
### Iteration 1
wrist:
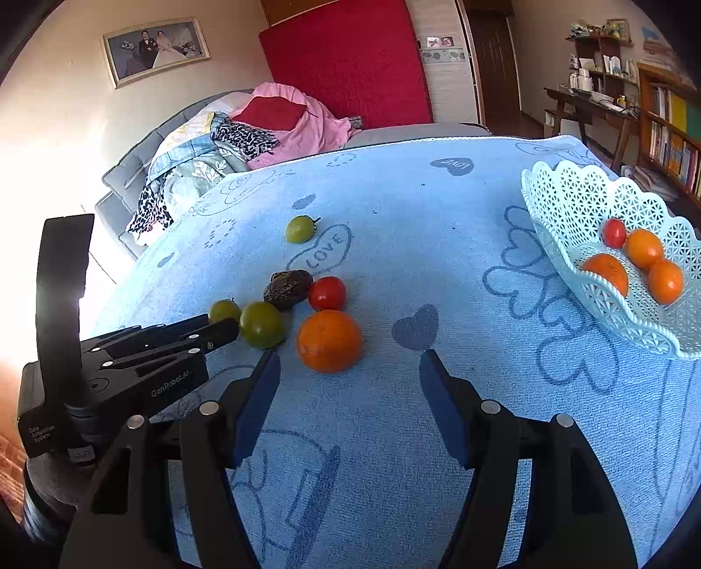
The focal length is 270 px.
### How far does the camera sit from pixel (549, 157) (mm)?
279

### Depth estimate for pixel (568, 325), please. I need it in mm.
131


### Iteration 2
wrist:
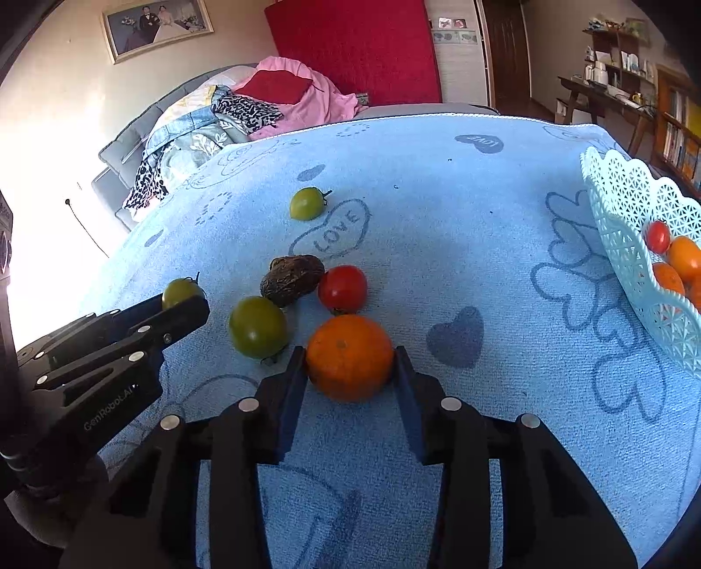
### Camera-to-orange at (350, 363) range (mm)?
102

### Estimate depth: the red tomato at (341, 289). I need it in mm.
143

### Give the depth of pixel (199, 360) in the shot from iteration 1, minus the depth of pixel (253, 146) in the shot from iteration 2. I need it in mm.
-330

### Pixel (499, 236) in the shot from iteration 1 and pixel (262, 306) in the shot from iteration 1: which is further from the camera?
pixel (499, 236) in the shot from iteration 1

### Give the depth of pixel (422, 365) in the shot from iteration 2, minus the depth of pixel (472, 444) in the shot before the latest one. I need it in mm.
64

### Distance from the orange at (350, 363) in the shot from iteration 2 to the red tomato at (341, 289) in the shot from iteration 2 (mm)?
50

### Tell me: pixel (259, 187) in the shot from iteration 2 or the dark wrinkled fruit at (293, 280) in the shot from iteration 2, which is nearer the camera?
dark wrinkled fruit at (293, 280) in the shot from iteration 2

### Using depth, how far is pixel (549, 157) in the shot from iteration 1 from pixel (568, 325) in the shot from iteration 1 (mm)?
303

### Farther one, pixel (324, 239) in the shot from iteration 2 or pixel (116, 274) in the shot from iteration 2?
pixel (116, 274) in the shot from iteration 2

